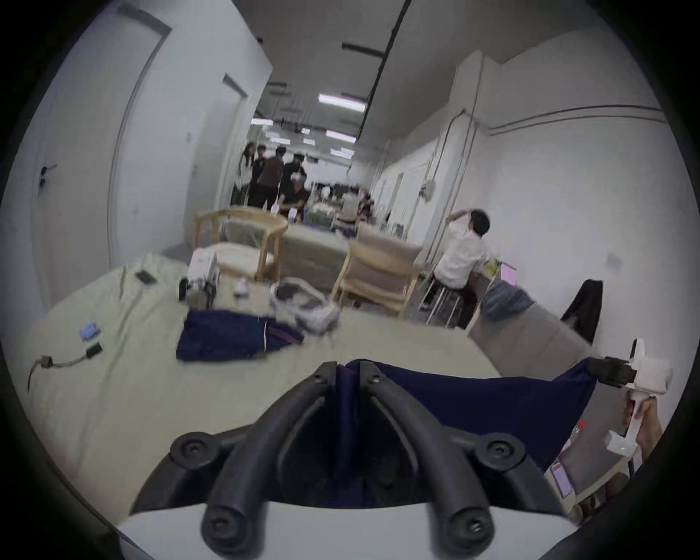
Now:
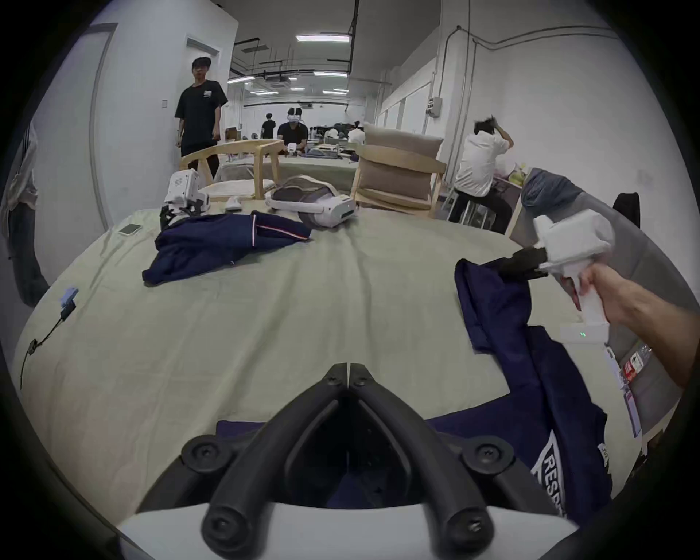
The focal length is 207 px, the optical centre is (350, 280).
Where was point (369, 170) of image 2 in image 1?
[356, 264]
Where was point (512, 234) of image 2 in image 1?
[471, 331]
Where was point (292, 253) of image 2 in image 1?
[290, 354]
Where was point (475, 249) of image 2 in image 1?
[428, 354]
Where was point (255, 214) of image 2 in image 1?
[265, 322]
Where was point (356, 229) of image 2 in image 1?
[338, 334]
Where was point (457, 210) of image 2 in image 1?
[433, 291]
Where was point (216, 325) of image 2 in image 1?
[241, 405]
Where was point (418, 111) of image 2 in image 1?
[412, 189]
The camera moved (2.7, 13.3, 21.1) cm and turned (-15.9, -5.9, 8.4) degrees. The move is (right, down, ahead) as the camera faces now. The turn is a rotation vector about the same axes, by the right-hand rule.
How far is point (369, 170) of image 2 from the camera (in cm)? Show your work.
Match in image 1: (356, 264)
Lens distortion: too large to triangulate
Depth by eye ≈ 108.0 cm
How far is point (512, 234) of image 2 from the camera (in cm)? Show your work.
Match in image 1: (471, 331)
Lens distortion: too large to triangulate
Depth by eye ≈ 81.8 cm
